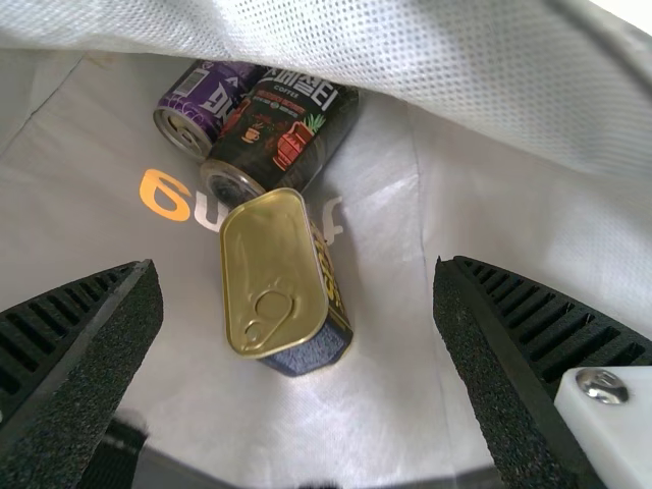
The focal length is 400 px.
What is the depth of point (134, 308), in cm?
9.9
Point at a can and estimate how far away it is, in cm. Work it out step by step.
Location: (209, 91)
Endpoints: (180, 78), (229, 113)
Span in the image = sqrt((229 - 180)**2 + (113 - 78)**2) = 60 px
Actual span ~ 4.1 cm
Distance from the camera = focal length * actual span / span in the image = 400 * 4.1 / 60 = 27.3 cm
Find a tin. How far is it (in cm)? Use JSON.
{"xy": [267, 274], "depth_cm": 21.7}
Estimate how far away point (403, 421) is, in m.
0.24
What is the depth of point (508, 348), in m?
0.08
